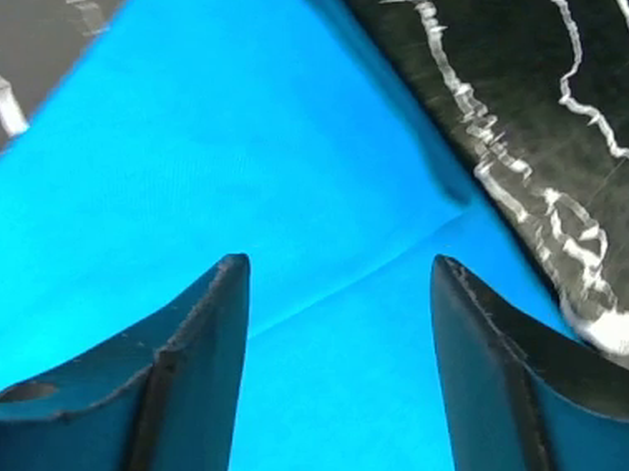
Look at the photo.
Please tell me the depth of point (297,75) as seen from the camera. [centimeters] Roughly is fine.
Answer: About 21 centimeters
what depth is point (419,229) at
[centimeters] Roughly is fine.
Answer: About 21 centimeters
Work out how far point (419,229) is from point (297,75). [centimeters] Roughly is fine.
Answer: About 6 centimeters
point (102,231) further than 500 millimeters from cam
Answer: No
